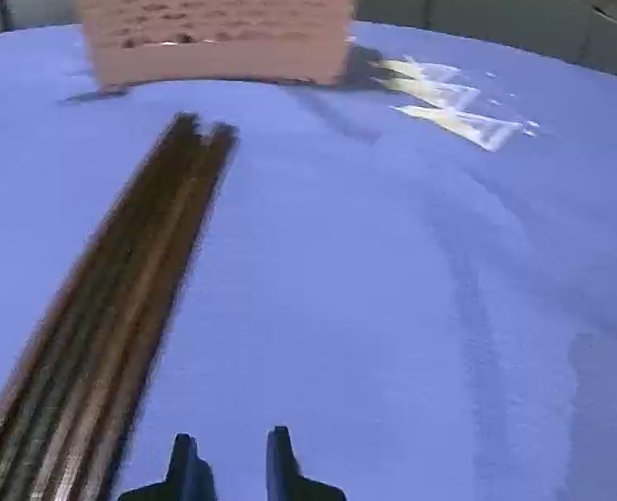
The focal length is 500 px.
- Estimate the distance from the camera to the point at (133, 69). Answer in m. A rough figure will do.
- 0.27 m
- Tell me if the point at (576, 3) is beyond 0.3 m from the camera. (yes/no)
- yes
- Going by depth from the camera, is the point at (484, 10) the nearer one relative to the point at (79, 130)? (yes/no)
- no
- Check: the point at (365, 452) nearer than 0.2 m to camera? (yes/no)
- yes
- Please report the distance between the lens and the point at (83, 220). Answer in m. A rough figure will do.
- 0.19 m
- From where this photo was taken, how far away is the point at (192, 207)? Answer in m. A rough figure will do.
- 0.19 m
